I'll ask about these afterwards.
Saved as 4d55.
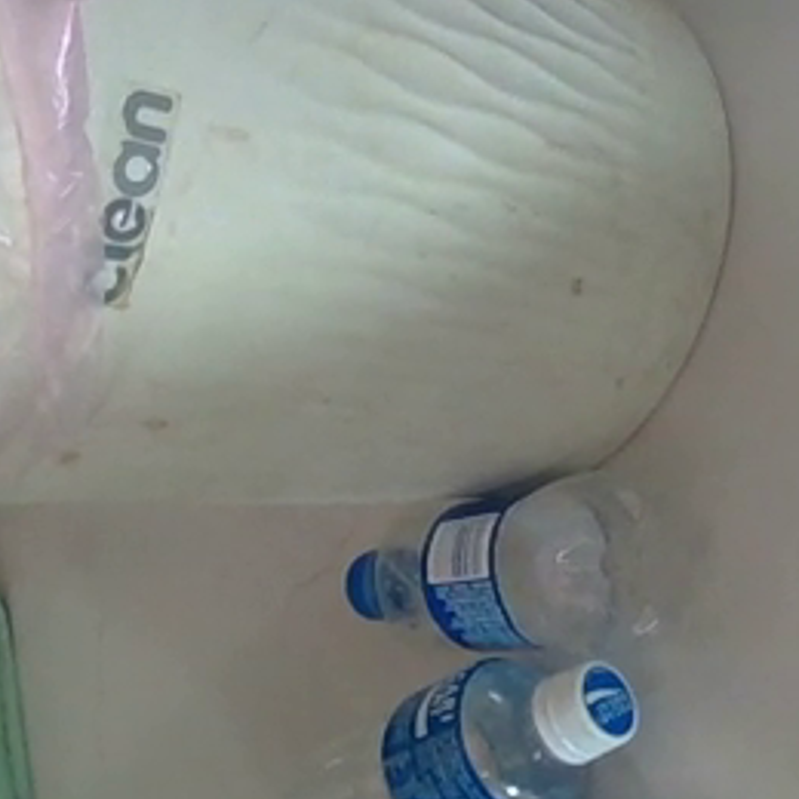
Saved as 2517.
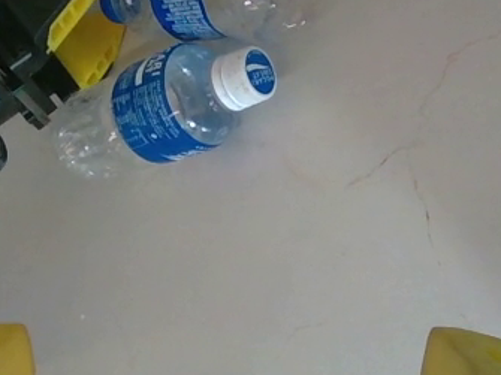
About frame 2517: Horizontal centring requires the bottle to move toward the right.
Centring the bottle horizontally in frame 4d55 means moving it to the left.
